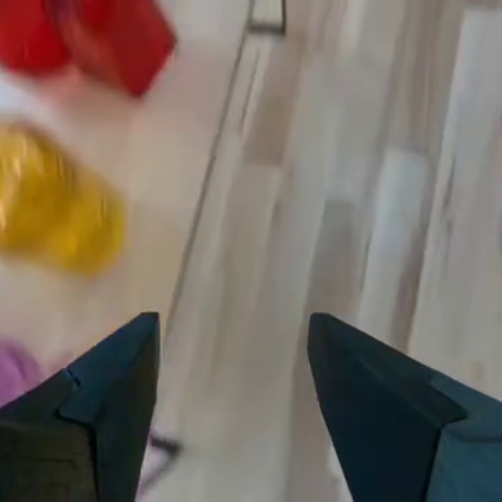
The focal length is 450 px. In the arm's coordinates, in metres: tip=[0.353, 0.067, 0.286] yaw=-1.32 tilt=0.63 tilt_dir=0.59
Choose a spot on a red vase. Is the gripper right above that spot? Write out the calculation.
Red vase: pixel (11, 25)
Spot straight below the gripper: (292, 355)
Offset right in the image ≈ -0.151 m
Offset up in the image ≈ 0.195 m
Image right, in the arm's axes = (cos(yaw), sin(yaw)) = (cos(-1.32), sin(-1.32)) = (0.248, -0.969)
Image up, in the arm's axes = (-sin(yaw), cos(yaw)) = (0.969, 0.248)
Move = offset right · image right + offset up · image up = -0.151 · (0.248, -0.969) + 0.195 · (0.969, 0.248) = (0.152, 0.195) m
Goal = tip + move = (0.353, 0.067) + (0.152, 0.195) = (0.505, 0.262) m
Length of the move = √(0.152² + 0.195²) = 0.247 m
Lined up (within 0.02 m)? 0.247 ≥ 0.02, so no
